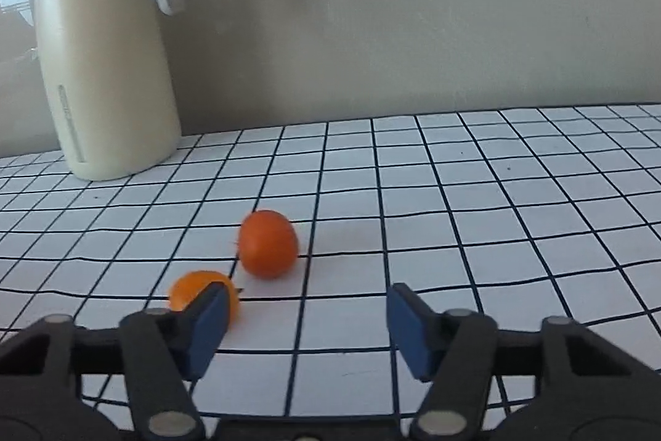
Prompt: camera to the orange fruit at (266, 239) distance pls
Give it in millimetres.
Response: 254 millimetres from the camera.

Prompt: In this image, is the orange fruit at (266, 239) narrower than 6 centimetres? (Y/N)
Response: Y.

